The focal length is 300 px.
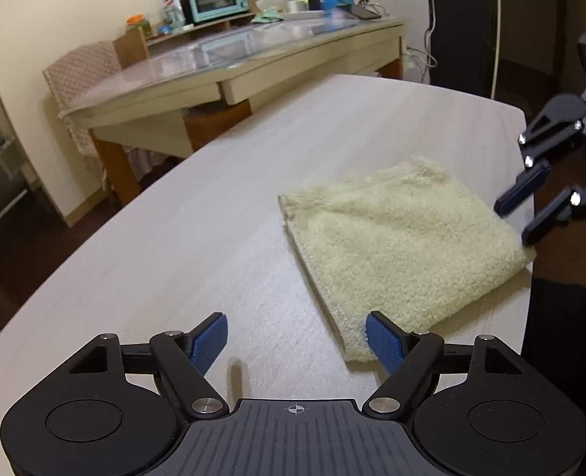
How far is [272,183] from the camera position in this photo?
28.6 cm

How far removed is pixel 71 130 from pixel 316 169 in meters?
1.508

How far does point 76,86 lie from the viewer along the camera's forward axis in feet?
3.546

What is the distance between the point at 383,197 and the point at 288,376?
5.71 inches

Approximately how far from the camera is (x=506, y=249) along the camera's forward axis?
6.41 inches

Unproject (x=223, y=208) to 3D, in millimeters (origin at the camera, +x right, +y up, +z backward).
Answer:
(-64, 27, -271)

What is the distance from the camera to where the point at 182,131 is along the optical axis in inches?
17.90

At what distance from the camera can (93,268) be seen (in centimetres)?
24.1

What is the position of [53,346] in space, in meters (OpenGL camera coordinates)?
(-0.201, -0.089, -0.180)

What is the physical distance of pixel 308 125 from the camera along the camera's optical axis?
1.217 feet

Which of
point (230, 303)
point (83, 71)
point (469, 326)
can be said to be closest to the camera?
point (469, 326)

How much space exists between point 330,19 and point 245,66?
0.637 metres

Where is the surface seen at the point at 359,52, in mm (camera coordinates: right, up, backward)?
(168, 474, -651)

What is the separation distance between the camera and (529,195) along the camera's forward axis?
0.172 metres

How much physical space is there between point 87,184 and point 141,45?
85.8cm

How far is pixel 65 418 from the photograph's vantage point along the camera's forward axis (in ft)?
0.141

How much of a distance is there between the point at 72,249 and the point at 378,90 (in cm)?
161.7

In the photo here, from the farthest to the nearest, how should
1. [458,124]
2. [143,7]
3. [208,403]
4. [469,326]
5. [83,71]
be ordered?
[143,7]
[83,71]
[458,124]
[469,326]
[208,403]

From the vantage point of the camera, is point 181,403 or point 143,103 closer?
point 181,403

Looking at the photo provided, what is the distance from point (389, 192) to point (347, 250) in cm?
7.1

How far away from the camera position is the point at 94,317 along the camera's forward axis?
198 mm

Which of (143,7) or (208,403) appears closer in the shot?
(208,403)
